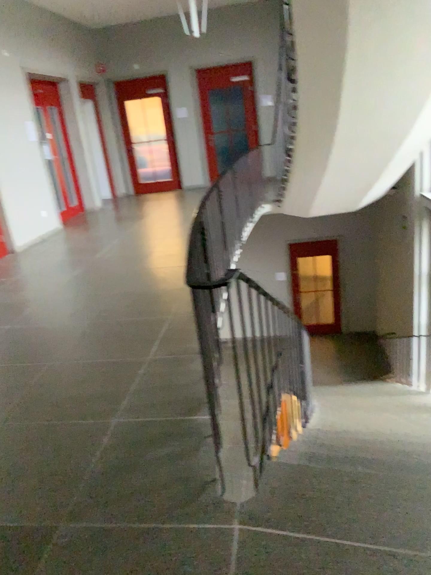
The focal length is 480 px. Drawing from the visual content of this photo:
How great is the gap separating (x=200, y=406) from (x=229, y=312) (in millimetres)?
558

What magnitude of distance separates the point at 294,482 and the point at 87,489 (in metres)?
0.86

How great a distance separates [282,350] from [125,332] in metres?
1.20

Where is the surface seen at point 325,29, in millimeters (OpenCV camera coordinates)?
(796, -1807, 3426)

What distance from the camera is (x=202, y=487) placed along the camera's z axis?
196cm

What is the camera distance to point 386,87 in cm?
410

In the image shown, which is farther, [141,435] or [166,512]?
[141,435]

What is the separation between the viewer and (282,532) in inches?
66.3

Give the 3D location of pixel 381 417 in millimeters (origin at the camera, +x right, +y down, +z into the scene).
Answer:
(1325, 1082, 3787)

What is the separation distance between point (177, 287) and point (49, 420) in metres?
1.96

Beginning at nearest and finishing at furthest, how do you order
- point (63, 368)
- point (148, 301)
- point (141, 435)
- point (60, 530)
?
point (60, 530)
point (141, 435)
point (63, 368)
point (148, 301)

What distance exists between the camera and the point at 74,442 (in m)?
2.32

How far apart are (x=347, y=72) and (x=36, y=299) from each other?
132 inches

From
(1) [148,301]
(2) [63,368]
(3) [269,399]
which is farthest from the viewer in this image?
(1) [148,301]

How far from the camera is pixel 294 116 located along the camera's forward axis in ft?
15.0

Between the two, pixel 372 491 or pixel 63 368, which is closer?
pixel 372 491

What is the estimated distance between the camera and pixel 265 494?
73.0 inches

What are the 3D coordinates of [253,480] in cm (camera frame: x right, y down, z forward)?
(16, 80, 192)

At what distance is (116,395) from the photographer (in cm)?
269

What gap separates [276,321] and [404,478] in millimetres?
1222

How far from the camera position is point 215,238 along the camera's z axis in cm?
412

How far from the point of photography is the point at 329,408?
4.38 m
